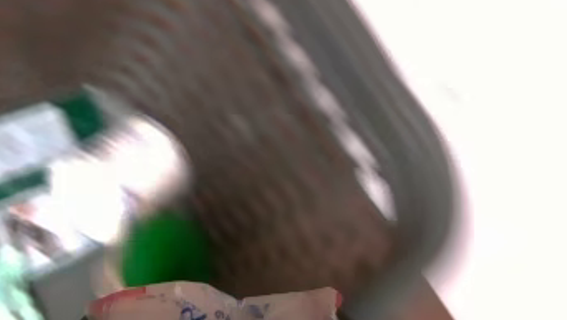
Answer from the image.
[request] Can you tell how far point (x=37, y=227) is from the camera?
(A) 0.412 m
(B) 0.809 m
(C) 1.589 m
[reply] A
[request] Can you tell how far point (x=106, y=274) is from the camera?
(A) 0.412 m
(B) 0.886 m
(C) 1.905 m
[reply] A
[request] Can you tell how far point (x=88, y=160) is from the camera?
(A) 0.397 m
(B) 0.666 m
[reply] A
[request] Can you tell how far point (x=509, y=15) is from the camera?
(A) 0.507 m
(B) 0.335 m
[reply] A
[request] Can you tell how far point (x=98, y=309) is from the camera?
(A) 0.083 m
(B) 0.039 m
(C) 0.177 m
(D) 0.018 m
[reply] A
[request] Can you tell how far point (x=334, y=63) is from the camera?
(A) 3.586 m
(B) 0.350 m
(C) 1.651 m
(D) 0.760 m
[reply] B
